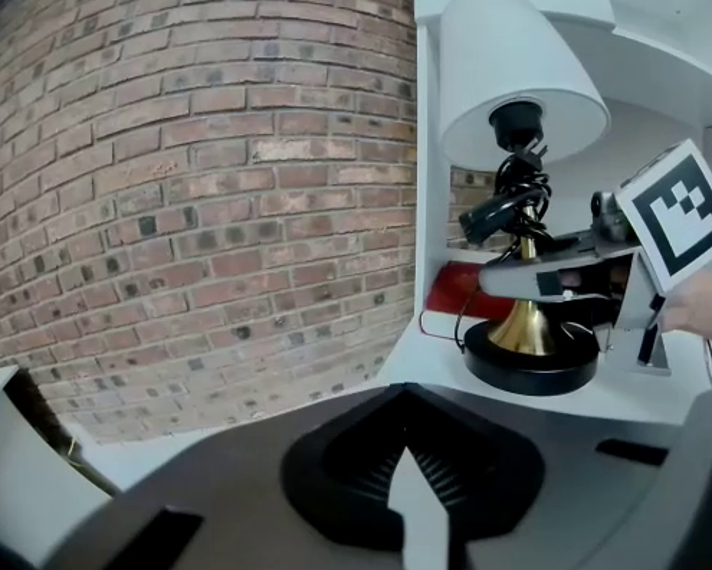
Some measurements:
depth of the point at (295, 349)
Close to 61 centimeters.
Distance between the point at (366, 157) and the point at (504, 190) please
About 42 centimeters apart.
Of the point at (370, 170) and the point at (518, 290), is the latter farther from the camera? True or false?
False
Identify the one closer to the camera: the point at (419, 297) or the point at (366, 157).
The point at (419, 297) is the nearer one.
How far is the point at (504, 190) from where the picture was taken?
Its depth is about 15 centimeters.
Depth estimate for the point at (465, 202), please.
Depth: 63 centimeters.
